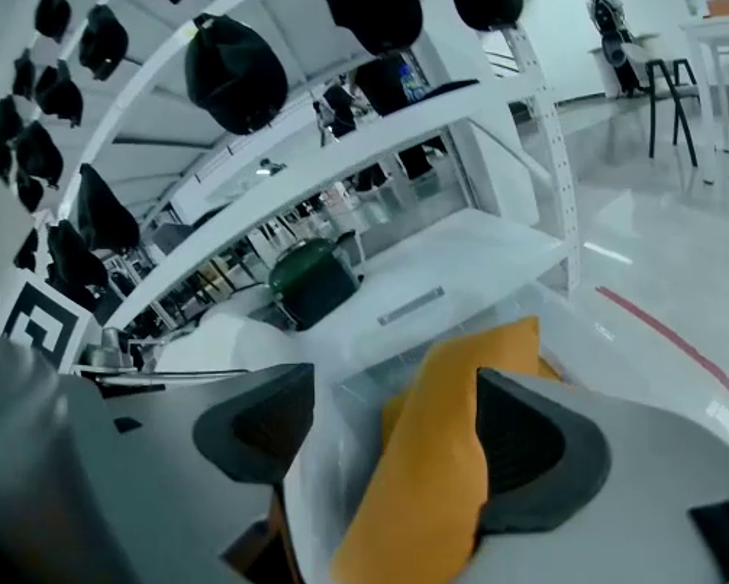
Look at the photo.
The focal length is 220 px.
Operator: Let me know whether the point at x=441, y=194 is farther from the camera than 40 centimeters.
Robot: yes
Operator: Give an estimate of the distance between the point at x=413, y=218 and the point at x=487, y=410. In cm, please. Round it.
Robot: 101 centimeters
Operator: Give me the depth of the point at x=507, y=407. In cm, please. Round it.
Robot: 6 centimeters
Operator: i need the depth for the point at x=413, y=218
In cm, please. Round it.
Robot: 99 centimeters
